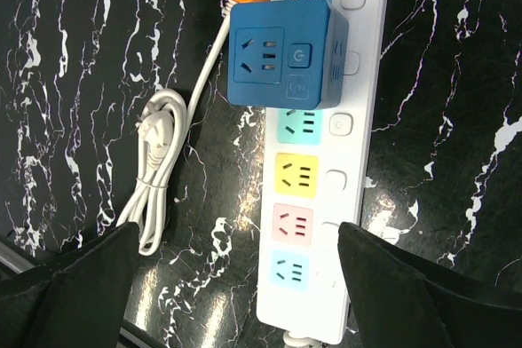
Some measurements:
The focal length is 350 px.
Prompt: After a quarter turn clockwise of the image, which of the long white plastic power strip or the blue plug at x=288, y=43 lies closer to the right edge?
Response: The blue plug

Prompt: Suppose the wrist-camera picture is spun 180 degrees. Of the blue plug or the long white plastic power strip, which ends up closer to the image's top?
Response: The long white plastic power strip

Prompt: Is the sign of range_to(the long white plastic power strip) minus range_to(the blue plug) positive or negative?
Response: Positive

